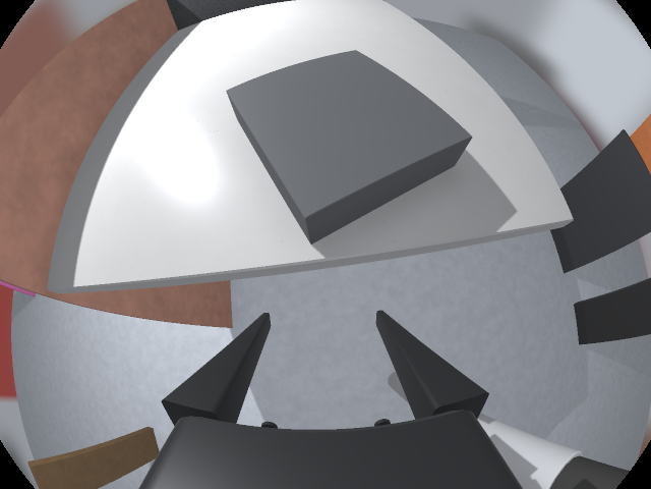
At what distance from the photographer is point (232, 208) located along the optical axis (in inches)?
8.99

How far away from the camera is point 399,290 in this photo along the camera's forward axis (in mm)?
1121

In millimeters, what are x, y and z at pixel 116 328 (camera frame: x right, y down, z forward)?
(-1367, 549, 1045)

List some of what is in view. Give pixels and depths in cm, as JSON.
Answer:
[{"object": "box", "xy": [344, 137], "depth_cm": 19.0}]

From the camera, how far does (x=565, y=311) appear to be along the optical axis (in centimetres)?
100.0

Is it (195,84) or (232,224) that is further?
(195,84)

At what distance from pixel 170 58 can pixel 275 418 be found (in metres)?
1.47

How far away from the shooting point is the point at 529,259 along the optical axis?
114.7cm

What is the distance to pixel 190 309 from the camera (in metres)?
0.73

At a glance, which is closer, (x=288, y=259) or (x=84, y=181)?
(x=288, y=259)

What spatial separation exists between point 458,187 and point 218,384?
27.5 cm

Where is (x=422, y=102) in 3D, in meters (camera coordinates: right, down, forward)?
(0.106, -0.155, 0.211)

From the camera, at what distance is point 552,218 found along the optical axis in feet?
0.71

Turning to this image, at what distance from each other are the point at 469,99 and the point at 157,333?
5.306 feet

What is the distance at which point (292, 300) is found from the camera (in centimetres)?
112.0

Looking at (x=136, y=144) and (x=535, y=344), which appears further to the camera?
(x=535, y=344)

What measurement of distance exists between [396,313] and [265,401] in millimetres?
774

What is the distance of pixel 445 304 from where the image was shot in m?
1.09
